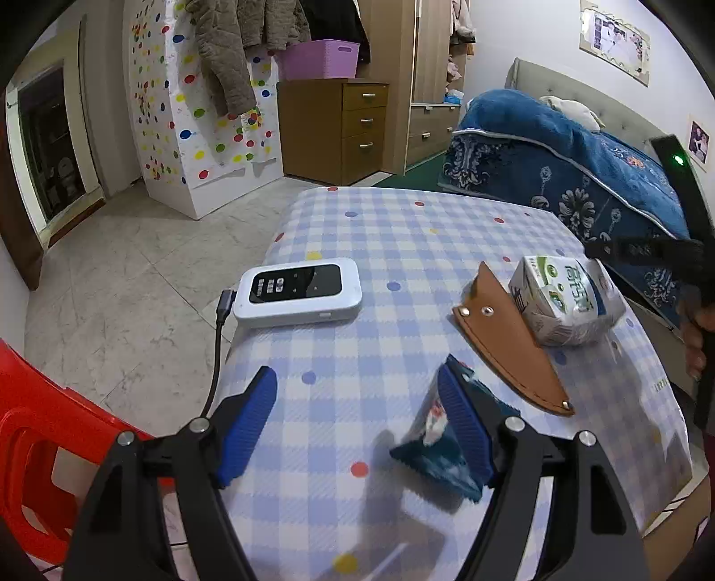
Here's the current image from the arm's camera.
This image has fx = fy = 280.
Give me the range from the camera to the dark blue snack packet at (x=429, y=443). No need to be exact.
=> 119mm
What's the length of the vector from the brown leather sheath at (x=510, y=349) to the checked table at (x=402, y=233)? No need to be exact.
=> 171mm
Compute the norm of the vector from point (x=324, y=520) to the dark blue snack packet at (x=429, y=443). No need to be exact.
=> 68mm
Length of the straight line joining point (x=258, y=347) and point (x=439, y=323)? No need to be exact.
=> 134mm
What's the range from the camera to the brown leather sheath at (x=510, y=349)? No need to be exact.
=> 172mm
